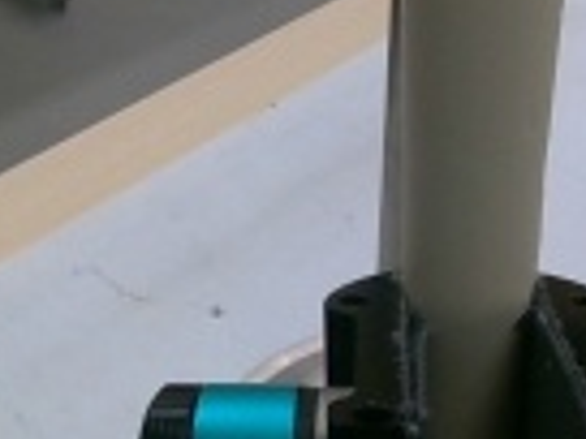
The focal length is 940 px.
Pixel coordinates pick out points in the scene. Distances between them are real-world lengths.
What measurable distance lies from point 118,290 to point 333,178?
0.124 metres

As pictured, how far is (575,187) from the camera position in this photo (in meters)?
0.468

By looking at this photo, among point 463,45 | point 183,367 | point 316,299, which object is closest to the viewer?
point 463,45

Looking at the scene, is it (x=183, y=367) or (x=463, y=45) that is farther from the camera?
(x=183, y=367)

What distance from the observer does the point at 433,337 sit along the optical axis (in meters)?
0.100

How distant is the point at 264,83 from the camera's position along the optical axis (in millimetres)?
553

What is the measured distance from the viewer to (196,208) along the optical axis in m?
0.461

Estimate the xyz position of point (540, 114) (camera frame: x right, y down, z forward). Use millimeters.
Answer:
(24, -10, 91)

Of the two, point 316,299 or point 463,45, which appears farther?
point 316,299

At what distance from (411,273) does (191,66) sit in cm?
158.3

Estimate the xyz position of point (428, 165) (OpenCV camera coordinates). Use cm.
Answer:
(1.4, -0.5, 9.4)

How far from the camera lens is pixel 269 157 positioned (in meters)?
0.491

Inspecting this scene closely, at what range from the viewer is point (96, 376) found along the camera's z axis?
38.7 cm

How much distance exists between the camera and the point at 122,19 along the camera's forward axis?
1.762 m

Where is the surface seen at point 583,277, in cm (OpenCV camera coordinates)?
(13.5, 2.7, 42.1)

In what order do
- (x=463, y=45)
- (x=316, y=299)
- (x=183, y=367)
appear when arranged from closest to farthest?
(x=463, y=45) → (x=183, y=367) → (x=316, y=299)

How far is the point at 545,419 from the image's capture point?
9.0 cm

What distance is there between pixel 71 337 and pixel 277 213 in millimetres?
117

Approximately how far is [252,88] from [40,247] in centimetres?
16.9

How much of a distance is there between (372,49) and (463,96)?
49.1 centimetres

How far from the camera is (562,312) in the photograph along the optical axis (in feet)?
0.311
